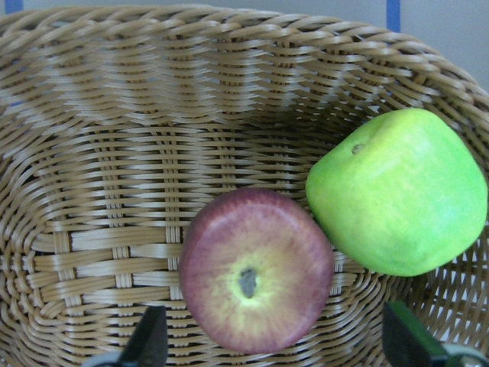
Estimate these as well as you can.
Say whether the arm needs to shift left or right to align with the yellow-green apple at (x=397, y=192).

Confirmed: right.

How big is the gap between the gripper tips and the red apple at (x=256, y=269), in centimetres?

The red apple at (x=256, y=269) is 2.3cm away.

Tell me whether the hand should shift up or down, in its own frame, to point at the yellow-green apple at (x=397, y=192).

It's up.

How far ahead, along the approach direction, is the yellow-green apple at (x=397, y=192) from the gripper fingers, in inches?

0.3in in the pointing direction.

